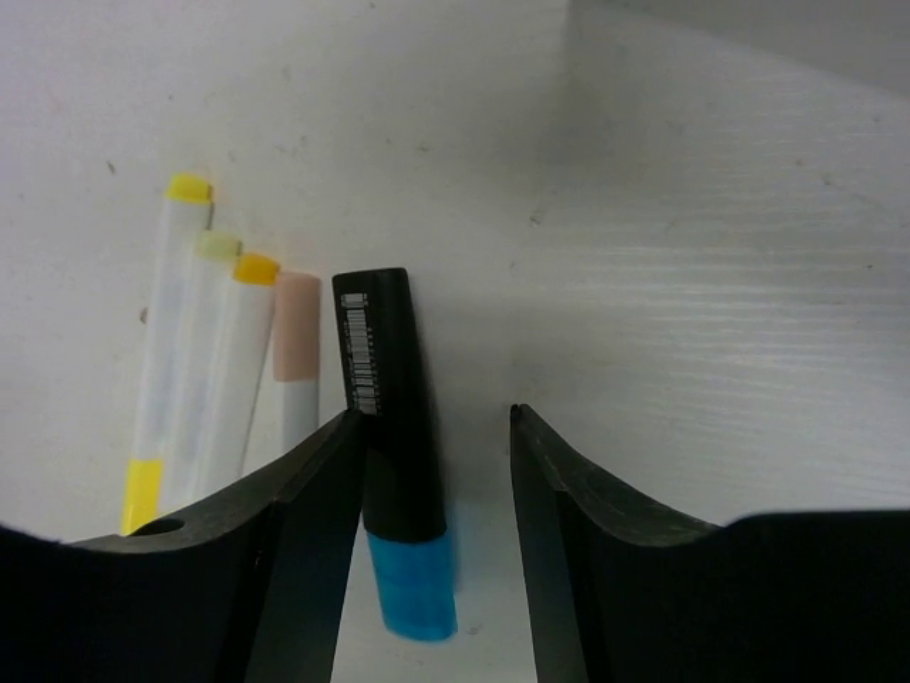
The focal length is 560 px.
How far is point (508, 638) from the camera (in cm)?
17.2
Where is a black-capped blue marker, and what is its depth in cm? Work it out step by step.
Location: (374, 306)
Endpoints: (369, 271), (423, 640)
Span in the image = sqrt((423 - 369)^2 + (640 - 271)^2) = 373 px
Physical span ≈ 10.6 cm
Depth = focal length * physical span / span in the image = 560 * 10.6 / 373 = 15.9 cm
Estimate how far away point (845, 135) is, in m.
0.124
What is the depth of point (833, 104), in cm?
12.3
